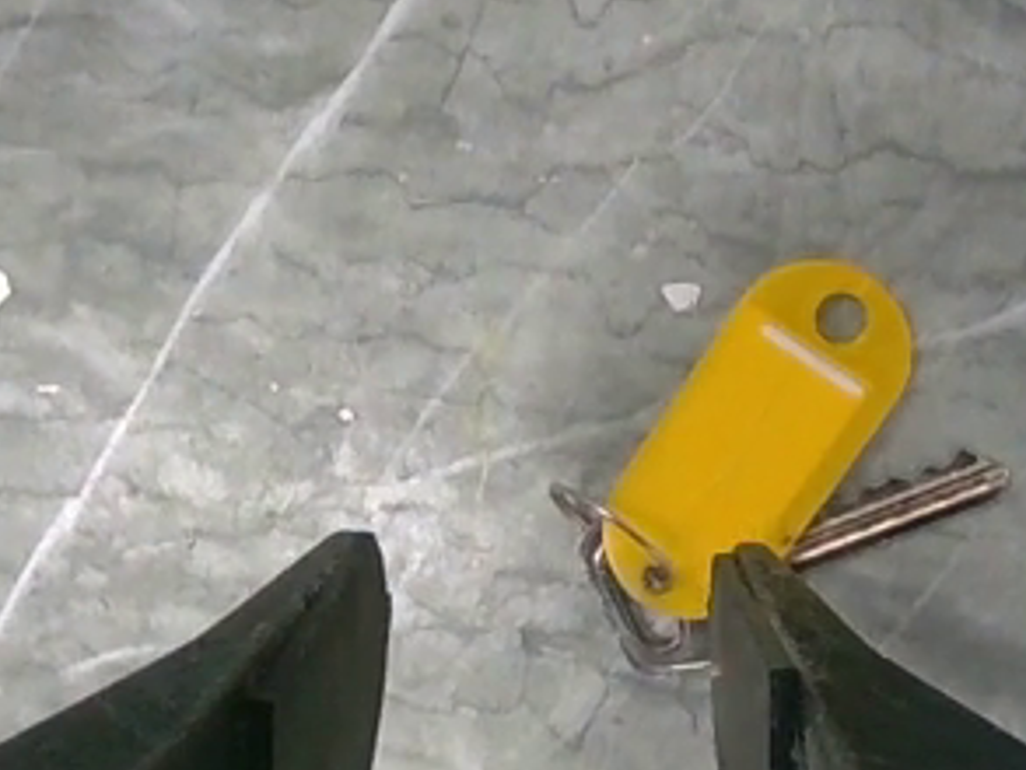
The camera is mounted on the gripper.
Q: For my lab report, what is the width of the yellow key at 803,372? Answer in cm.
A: ~2.1 cm
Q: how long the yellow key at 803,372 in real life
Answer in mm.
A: ~49 mm
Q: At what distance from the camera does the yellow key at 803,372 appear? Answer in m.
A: ~0.163 m
